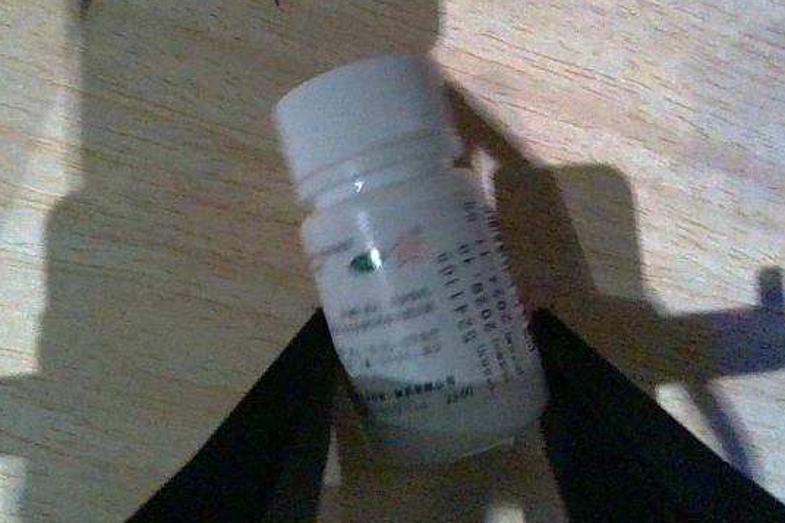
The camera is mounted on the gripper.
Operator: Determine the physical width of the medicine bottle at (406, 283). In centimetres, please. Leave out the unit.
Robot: 3
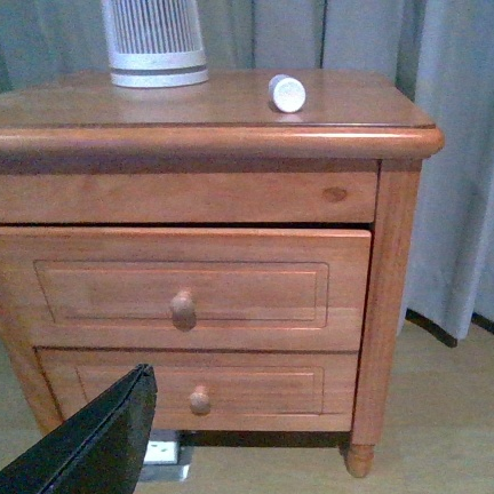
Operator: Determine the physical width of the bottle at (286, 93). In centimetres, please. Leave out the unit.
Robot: 3
